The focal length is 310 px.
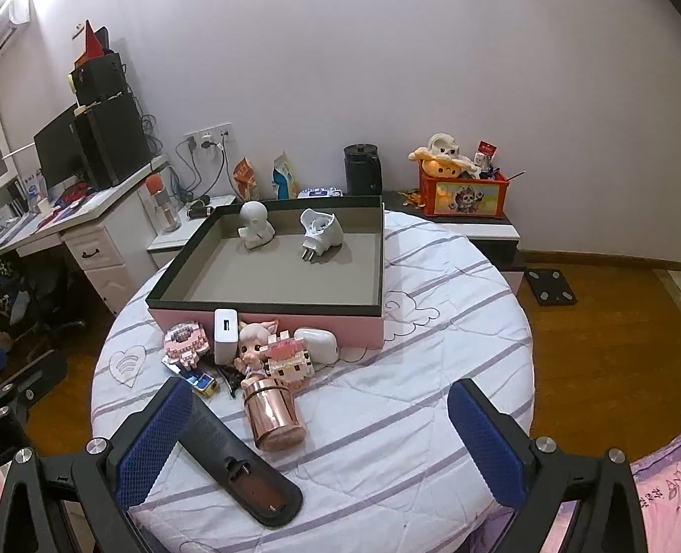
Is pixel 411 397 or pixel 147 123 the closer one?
pixel 411 397

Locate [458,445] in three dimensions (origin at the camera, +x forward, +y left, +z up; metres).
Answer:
(0.218, -0.104, -0.141)

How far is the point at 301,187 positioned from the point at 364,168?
34.9 centimetres

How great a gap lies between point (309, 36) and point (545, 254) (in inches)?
61.41

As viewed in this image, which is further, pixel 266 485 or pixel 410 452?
pixel 410 452

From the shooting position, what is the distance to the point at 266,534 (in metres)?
0.170

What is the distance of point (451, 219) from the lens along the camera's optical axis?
109.2 cm

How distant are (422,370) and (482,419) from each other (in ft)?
0.697

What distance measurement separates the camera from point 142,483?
5.8cm

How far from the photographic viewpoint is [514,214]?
1315mm

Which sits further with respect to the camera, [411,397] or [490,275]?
[490,275]

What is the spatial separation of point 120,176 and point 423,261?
121.5 cm

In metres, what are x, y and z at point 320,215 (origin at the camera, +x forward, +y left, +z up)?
(0.439, 0.029, 0.089)

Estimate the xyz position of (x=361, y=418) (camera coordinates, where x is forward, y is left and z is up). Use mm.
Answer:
(251, -20, -126)

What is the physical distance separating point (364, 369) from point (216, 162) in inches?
50.47

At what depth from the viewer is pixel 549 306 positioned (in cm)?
121.5

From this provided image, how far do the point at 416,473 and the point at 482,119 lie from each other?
130.0 cm

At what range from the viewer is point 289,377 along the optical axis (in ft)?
0.900

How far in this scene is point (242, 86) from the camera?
104.0cm

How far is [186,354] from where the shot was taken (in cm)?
28.4

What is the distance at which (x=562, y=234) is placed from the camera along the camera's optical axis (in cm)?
134.0

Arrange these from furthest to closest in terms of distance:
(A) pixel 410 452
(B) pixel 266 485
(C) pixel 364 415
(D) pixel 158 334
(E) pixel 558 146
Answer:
(E) pixel 558 146
(D) pixel 158 334
(C) pixel 364 415
(A) pixel 410 452
(B) pixel 266 485

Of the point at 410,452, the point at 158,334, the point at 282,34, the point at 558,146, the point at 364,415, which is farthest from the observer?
the point at 558,146
